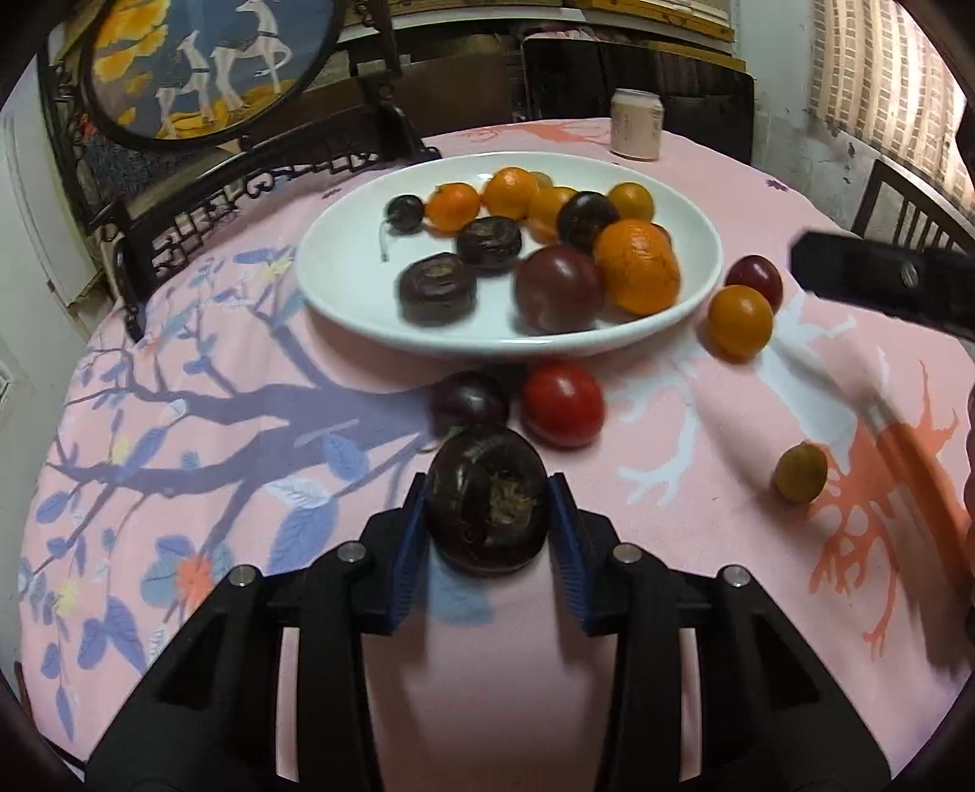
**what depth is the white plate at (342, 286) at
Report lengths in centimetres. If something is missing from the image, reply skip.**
19.3

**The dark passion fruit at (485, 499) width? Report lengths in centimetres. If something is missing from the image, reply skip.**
3.5

